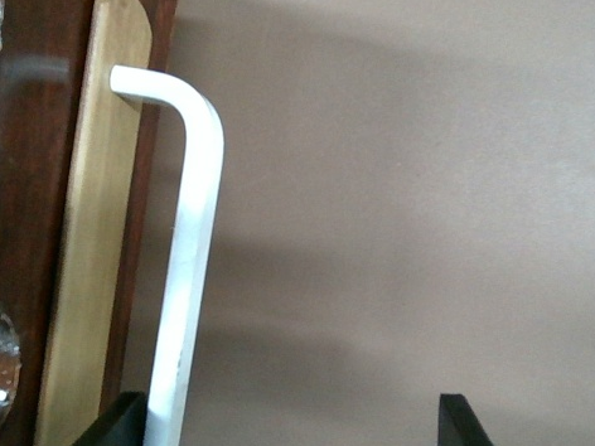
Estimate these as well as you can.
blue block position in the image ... Not in this picture
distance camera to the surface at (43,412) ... 5.5 in
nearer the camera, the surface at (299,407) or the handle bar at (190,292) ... The handle bar at (190,292)
